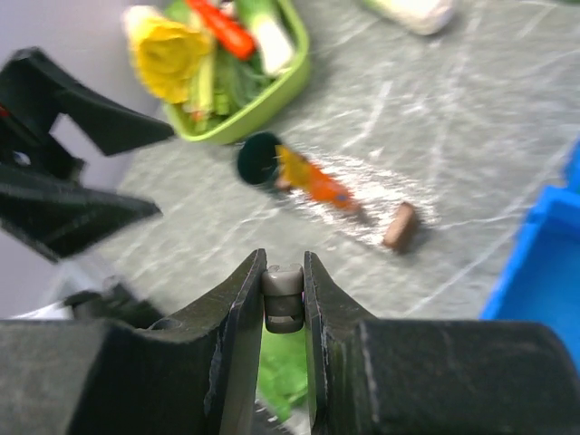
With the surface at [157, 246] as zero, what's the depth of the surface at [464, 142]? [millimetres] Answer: That's about -201 millimetres.
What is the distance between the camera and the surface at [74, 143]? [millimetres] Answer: Roughly 719 millimetres.
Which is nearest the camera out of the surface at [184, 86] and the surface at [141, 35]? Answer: Should be the surface at [141, 35].
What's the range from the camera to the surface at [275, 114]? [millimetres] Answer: Looks like 647 millimetres.
